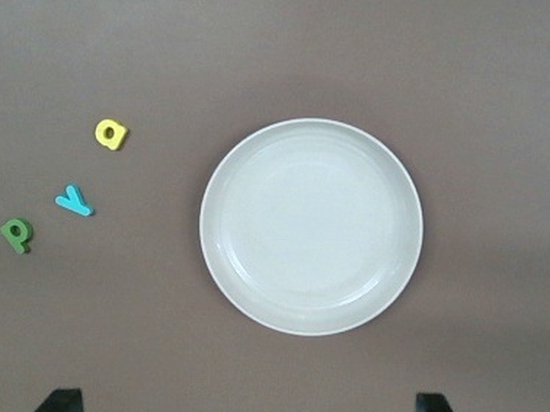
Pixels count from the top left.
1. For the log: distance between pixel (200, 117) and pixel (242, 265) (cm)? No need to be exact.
14
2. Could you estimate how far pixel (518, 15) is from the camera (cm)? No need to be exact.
48
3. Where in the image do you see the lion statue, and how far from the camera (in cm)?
Not in this picture
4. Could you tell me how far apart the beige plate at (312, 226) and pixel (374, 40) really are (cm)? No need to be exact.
18
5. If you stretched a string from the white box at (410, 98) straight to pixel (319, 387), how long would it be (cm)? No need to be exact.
No white box in view
